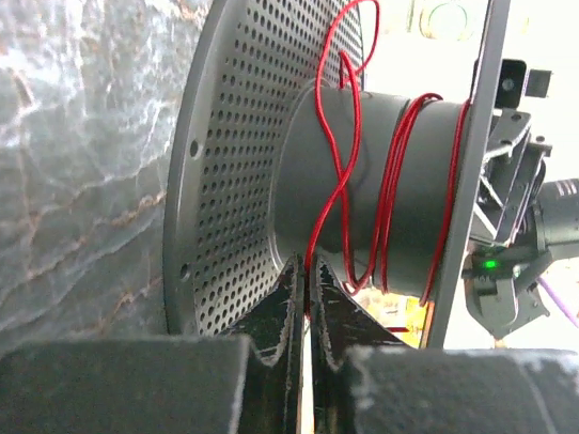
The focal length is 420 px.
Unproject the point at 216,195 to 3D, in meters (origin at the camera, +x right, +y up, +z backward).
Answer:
(-0.020, 0.006, -0.115)

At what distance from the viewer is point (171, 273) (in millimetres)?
102

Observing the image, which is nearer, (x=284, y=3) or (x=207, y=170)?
(x=207, y=170)

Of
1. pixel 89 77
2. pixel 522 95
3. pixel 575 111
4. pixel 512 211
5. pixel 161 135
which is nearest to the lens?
pixel 89 77

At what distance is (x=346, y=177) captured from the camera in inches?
5.81

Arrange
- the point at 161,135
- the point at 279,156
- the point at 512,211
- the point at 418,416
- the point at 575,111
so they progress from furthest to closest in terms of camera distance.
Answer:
the point at 575,111
the point at 512,211
the point at 279,156
the point at 161,135
the point at 418,416

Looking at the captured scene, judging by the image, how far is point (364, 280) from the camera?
0.512ft

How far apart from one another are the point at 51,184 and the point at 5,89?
0.015m

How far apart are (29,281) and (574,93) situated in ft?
3.122

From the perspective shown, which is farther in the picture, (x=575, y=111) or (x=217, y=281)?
(x=575, y=111)

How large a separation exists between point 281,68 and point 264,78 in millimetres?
14

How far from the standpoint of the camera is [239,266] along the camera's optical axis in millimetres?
141

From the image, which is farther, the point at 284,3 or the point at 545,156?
the point at 545,156

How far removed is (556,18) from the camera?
2.376 ft

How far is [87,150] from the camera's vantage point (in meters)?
0.072

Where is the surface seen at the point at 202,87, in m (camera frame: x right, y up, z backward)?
(-0.020, 0.030, -0.098)

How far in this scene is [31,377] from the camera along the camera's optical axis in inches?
1.30

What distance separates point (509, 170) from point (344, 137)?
20.2 centimetres

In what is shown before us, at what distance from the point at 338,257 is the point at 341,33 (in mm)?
109

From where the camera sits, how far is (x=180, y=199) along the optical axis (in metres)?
0.098

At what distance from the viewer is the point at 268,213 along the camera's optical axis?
0.514 feet

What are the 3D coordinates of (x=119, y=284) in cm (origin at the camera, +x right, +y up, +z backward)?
(-3.4, -1.4, -8.7)

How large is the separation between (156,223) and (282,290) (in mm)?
38
